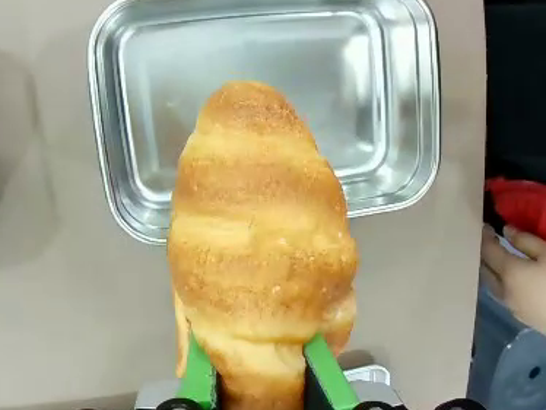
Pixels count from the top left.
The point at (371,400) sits 105 millimetres from the camera.
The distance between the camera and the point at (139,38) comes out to 285 millimetres.
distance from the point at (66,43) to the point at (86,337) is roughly 187 millimetres
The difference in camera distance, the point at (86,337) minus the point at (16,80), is 49 millimetres.
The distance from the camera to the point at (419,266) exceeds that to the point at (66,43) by 96 millimetres.
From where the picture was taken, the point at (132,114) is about 297 millimetres away.
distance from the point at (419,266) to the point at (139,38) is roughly 247 millimetres
